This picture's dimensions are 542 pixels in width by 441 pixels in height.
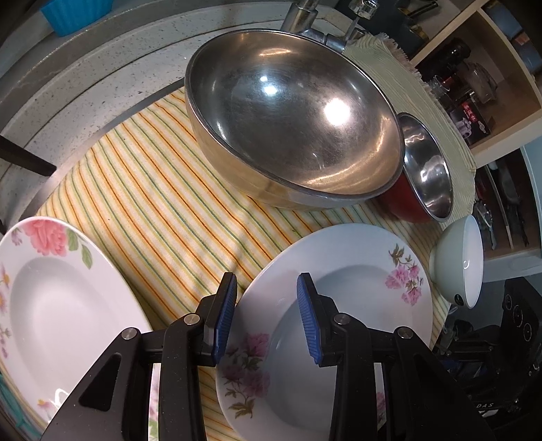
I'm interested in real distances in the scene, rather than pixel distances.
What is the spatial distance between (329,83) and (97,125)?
239 mm

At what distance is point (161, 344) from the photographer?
0.208ft

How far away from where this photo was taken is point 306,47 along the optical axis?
0.128m

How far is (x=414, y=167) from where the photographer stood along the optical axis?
197 mm

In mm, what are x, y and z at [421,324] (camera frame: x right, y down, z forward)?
(150, 102, 154)

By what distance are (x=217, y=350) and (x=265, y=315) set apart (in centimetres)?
5.2

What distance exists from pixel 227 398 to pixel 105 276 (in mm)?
99

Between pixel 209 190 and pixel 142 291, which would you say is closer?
pixel 142 291

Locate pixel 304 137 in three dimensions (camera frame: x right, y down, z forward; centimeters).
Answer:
(2.4, -6.0, 14.5)

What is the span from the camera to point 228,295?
9.7 cm

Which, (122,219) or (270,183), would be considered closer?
(270,183)

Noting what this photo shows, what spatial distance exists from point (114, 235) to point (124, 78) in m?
0.216

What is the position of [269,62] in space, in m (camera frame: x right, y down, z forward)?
(0.000, -0.120, 0.130)

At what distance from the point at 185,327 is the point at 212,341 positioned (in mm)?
12

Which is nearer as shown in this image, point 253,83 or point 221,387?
point 221,387

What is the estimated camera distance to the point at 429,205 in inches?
7.12

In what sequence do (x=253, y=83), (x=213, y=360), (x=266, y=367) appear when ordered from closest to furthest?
(x=213, y=360)
(x=266, y=367)
(x=253, y=83)

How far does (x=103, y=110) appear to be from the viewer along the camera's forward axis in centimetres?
16.3

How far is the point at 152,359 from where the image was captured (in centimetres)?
6.0

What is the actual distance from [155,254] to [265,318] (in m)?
0.081

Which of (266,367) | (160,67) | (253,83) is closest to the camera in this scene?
(266,367)

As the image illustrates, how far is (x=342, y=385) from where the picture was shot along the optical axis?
0.045 m

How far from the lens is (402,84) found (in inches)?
11.85
